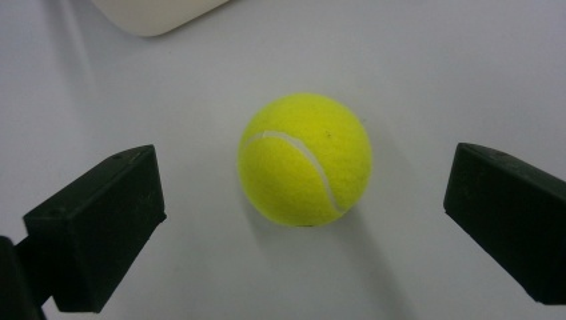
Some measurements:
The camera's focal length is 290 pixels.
The yellow tennis ball located at <305, 160> has a width of 2.4 inches.
